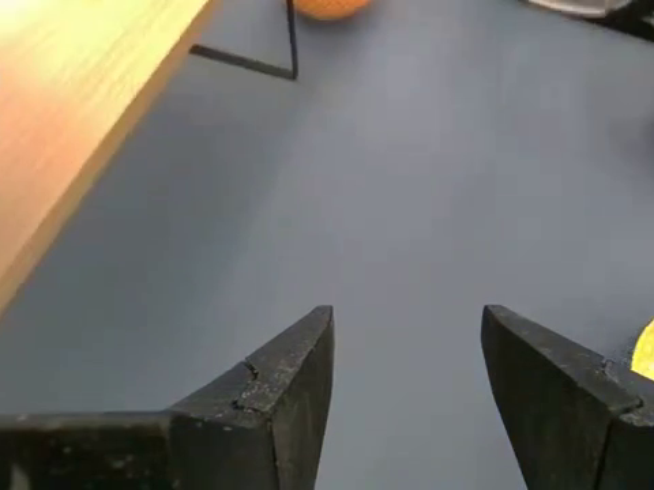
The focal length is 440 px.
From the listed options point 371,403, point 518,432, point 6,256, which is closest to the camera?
point 518,432

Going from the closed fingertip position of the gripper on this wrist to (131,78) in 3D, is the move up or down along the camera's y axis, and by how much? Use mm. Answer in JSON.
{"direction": "up", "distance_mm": 100}

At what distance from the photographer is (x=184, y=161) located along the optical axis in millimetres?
391

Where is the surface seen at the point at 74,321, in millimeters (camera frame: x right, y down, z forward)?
(-183, 56, 337)

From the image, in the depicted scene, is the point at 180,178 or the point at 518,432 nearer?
the point at 518,432

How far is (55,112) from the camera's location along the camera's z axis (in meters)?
0.208

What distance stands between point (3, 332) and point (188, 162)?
18.3 centimetres

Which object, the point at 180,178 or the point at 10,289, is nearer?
the point at 10,289

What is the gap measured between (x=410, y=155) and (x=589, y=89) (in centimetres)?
21.2

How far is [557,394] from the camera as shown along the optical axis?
0.069 m

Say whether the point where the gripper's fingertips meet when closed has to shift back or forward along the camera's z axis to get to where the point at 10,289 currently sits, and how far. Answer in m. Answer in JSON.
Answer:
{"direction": "forward", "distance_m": 0.070}

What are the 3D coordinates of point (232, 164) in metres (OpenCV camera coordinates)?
(-0.080, -0.070, 0.389)

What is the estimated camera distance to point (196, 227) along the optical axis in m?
0.365

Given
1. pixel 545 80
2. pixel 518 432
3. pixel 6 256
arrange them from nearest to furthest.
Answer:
pixel 518 432, pixel 6 256, pixel 545 80

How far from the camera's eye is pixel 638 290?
0.333 m

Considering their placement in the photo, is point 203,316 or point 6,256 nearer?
point 6,256

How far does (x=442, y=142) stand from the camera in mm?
396

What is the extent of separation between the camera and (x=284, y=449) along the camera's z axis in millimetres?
65

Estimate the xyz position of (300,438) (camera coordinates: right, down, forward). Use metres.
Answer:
(-0.004, 0.032, 0.074)

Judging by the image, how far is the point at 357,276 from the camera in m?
0.346

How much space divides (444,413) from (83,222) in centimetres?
31.6

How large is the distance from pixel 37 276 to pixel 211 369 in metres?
0.155

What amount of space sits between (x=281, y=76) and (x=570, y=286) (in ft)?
1.057

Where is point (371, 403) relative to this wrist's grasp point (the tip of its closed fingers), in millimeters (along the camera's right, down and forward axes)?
(11, 91, 199)

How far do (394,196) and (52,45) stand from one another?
0.247 meters

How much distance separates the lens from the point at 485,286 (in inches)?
13.34

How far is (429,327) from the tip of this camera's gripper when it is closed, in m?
0.231
